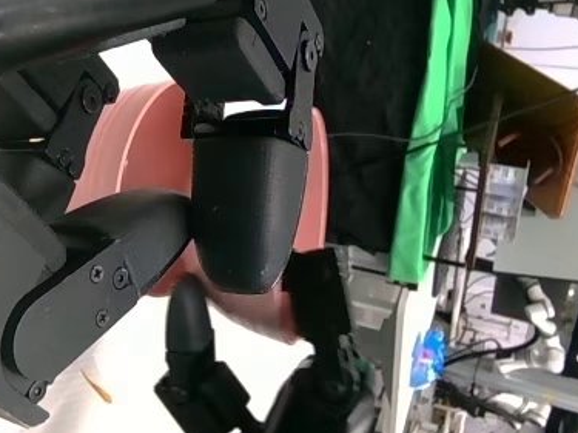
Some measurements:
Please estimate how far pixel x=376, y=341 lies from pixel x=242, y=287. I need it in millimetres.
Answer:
roughly 1406 millimetres
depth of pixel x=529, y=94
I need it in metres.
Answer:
That's 1.193 metres.
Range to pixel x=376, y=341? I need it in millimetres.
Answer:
Somewhere near 1504 millimetres.
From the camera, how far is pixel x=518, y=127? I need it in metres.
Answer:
Maybe 1.203 metres.
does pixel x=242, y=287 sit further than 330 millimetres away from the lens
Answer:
No
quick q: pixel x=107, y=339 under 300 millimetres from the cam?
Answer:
No
